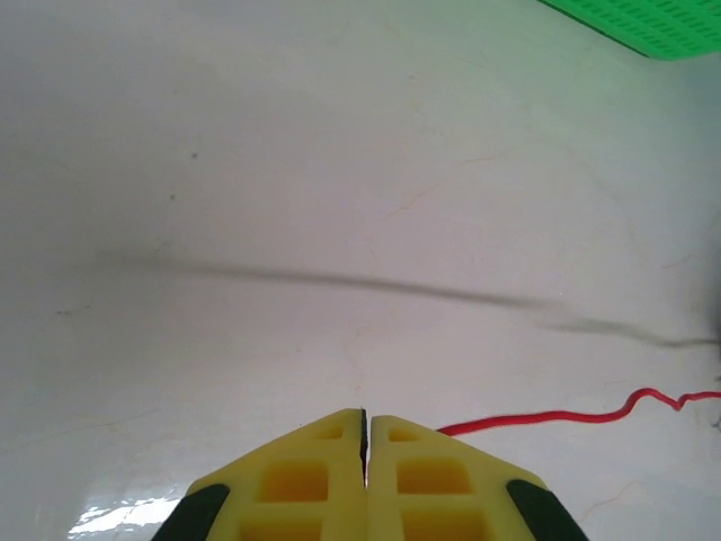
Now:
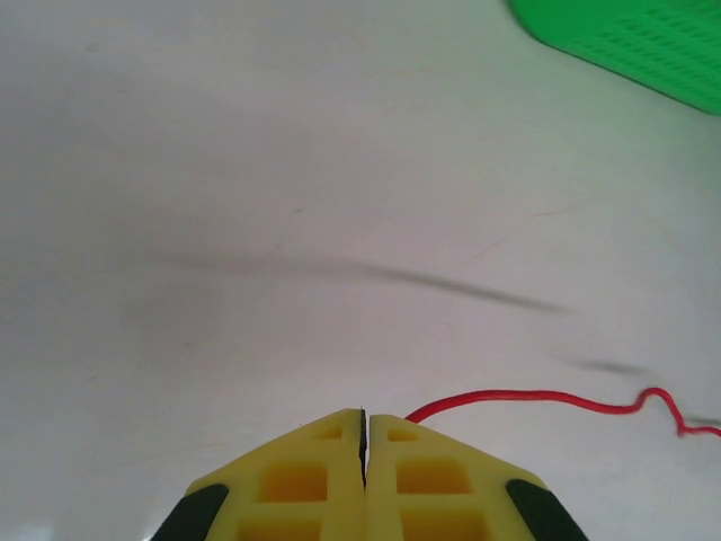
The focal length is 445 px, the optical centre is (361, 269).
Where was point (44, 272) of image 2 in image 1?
out of view
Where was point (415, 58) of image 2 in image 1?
out of view
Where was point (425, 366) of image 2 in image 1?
[349, 327]
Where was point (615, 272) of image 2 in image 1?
[550, 220]
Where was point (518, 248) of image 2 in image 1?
[449, 197]
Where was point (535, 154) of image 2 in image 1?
[467, 95]
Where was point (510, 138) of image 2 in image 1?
[440, 75]
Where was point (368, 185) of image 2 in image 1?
[278, 128]
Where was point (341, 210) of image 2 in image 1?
[247, 156]
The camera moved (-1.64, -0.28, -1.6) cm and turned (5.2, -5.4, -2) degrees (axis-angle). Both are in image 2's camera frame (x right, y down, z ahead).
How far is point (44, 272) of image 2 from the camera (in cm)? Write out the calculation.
In image 1: out of view, so can't triangulate
Estimated depth ≈ 14.0 cm
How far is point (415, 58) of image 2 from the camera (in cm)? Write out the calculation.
In image 1: out of view, so can't triangulate
Estimated depth ≈ 20.0 cm
